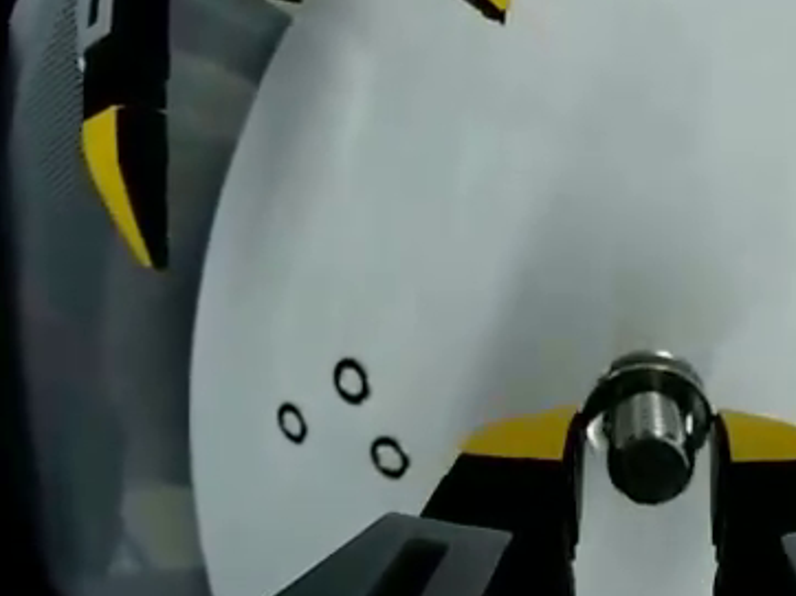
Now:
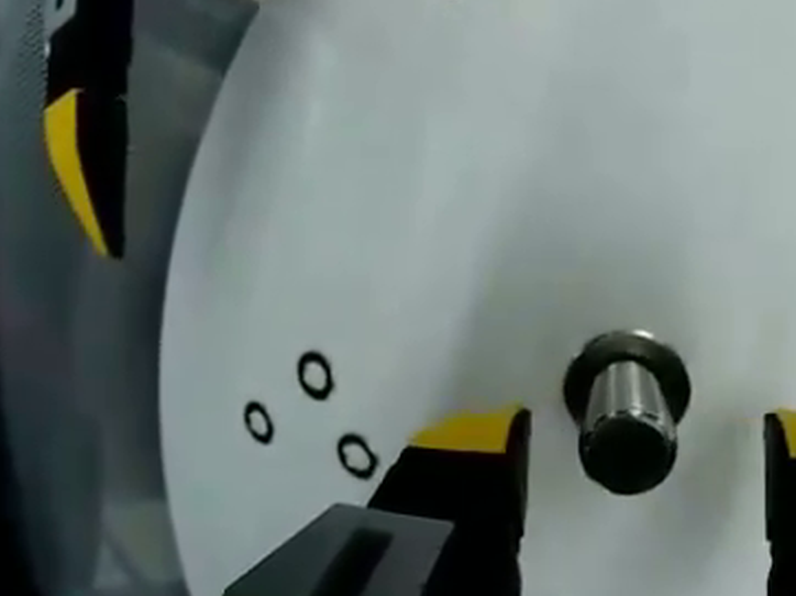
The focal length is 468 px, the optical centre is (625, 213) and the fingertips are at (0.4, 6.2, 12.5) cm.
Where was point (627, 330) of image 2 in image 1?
[650, 351]
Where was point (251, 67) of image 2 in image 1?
[286, 78]
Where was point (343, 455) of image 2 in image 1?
[376, 456]
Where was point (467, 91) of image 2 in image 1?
[502, 110]
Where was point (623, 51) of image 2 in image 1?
[652, 73]
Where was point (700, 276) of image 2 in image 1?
[719, 290]
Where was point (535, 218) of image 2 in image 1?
[562, 229]
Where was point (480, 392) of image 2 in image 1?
[508, 398]
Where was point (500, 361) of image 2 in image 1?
[528, 369]
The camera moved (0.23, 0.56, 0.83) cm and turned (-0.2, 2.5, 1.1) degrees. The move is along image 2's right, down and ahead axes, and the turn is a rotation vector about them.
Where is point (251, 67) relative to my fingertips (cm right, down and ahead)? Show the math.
In image 1: (286, 78)
Lens distortion: too large to triangulate
Depth ≈ 16.1 cm
Right of the camera ≈ -17.7 cm
Down from the camera ≈ -6.9 cm
From the fingertips = (right, down, depth) − fingertips = (-17.7, -6.9, 16.1) − (0.4, 6.2, 12.5) = (-18.1, -13.1, 3.6) cm
Between the fingers? no
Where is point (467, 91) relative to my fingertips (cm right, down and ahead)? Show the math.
In image 1: (502, 110)
Lens distortion: too large to triangulate
Depth ≈ 15.8 cm
Right of the camera ≈ -5.7 cm
Down from the camera ≈ -4.4 cm
From the fingertips = (right, down, depth) − fingertips = (-5.7, -4.4, 15.8) − (0.4, 6.2, 12.5) = (-6.1, -10.6, 3.3) cm
Between the fingers? no
